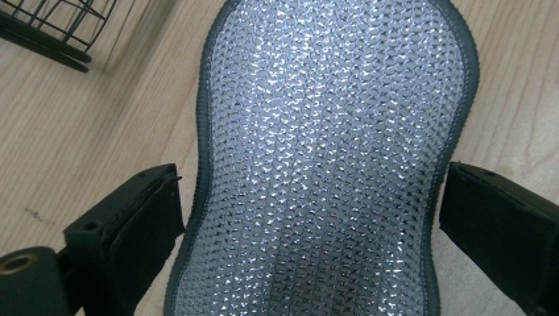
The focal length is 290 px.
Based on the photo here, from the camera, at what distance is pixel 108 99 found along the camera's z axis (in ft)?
0.409

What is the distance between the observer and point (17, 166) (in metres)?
0.129

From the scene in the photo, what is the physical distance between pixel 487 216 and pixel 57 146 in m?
0.163

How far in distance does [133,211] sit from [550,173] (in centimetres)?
13.9

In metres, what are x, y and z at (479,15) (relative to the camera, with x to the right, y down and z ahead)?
(0.077, -0.055, 0.109)

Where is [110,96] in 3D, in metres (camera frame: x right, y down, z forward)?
(-0.074, -0.027, 0.125)

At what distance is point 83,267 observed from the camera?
0.056m

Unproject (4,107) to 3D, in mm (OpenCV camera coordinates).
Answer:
(-126, -23, 130)

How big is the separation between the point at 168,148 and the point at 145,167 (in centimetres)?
1.3

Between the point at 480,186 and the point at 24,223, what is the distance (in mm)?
178

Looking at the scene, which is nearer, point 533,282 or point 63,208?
point 533,282

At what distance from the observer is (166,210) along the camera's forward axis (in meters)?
0.077

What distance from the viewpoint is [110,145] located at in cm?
12.5

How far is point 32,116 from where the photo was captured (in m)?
0.128

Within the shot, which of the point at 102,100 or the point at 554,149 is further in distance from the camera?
the point at 102,100

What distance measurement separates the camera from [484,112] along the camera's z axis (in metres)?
0.108

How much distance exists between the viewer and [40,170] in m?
0.128

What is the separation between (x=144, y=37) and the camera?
0.404 feet

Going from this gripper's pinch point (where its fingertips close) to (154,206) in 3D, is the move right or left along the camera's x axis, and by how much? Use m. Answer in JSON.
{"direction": "left", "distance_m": 0.041}

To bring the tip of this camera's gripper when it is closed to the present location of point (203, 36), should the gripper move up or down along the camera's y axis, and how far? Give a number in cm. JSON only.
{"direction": "up", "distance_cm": 5.9}

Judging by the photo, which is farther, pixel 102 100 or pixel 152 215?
pixel 102 100

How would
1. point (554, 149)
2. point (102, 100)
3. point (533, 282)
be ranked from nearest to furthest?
point (533, 282)
point (554, 149)
point (102, 100)

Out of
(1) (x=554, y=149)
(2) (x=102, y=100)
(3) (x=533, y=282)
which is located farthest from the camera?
(2) (x=102, y=100)

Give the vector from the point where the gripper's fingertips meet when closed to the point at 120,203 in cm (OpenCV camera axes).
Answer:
(-4.6, 0.3, -4.9)

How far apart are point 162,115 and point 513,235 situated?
0.406ft

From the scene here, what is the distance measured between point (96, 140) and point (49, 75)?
1.47 inches

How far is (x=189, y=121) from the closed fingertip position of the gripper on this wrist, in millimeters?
54
